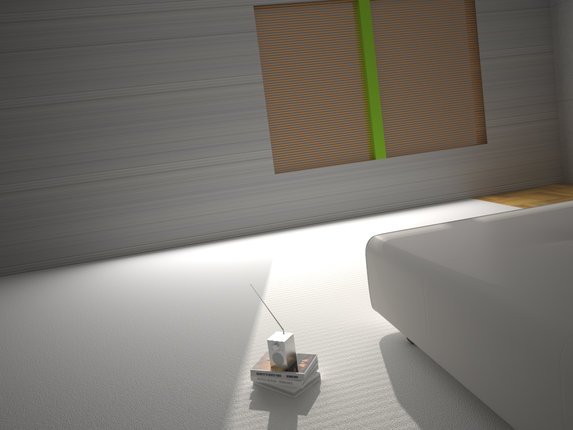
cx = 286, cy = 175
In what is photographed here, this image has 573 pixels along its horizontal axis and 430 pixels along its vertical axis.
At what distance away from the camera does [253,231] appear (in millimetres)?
5770

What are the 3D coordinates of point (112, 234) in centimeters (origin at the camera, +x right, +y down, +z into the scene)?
(-191, 65, 544)

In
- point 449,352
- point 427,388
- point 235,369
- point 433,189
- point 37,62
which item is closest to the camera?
point 449,352

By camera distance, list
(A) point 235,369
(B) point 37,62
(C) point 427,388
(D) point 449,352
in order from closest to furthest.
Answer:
(D) point 449,352 → (C) point 427,388 → (A) point 235,369 → (B) point 37,62

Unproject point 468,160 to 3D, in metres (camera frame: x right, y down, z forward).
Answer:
(2.31, -0.18, 6.30)

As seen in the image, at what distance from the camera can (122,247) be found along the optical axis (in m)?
5.47

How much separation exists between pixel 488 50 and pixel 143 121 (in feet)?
14.2

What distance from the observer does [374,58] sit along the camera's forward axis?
19.5 feet

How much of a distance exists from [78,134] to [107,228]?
1.07m

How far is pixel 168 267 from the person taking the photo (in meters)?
4.71

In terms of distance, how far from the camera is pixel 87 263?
5.32 metres

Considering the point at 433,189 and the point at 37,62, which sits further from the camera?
the point at 433,189

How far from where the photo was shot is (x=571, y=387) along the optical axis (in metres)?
1.31

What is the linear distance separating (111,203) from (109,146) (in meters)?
0.62

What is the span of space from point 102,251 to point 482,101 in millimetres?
5081

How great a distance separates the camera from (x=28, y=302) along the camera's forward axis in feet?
13.6

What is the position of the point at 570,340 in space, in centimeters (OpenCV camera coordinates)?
(77, 45, 134)

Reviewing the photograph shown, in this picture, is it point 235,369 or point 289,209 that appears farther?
point 289,209

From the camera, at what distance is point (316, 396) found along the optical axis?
7.04 feet

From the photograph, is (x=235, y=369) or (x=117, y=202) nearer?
(x=235, y=369)

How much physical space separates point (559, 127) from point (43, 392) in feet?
21.5

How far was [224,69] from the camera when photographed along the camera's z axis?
18.3 ft

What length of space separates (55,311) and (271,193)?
2676 mm
